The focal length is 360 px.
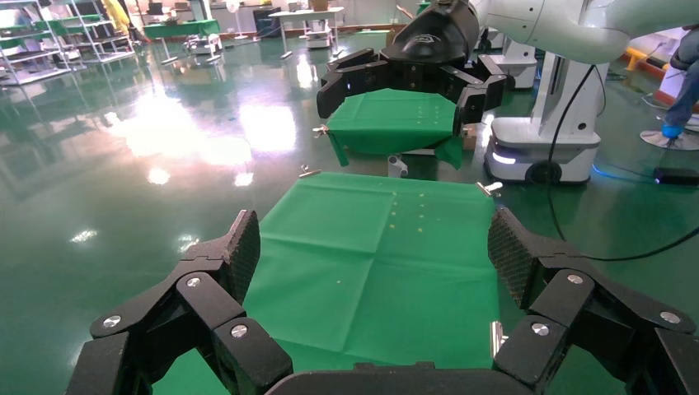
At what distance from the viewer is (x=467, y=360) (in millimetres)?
603

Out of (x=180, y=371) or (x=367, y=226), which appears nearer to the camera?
(x=180, y=371)

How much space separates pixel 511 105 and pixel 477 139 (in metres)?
0.846

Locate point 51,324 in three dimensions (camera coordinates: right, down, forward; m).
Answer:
(-1.219, 0.502, 1.449)

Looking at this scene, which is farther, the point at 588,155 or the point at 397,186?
the point at 588,155

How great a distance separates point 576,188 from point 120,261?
2.452m

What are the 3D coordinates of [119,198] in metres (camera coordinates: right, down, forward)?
(-1.443, -0.020, 2.230)

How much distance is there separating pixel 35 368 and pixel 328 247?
128.2 cm

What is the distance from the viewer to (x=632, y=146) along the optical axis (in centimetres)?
246.0

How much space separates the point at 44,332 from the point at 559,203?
2.424 meters

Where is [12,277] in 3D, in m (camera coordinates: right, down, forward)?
(-1.582, 0.356, 1.668)

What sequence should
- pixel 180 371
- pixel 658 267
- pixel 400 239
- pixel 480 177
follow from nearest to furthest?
pixel 180 371
pixel 400 239
pixel 658 267
pixel 480 177

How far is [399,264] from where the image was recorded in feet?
2.603

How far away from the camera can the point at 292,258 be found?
2.633 feet

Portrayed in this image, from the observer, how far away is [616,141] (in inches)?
99.45

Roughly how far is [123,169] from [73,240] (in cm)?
81.7

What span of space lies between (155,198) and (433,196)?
1.893 metres

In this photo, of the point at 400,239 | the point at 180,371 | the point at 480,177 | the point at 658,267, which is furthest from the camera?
the point at 480,177

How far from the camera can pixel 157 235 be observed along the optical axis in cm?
192.2

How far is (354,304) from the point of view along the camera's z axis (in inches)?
27.64

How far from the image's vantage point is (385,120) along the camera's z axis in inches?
57.55

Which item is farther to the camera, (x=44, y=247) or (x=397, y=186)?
(x=44, y=247)

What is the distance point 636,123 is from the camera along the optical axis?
2.816m
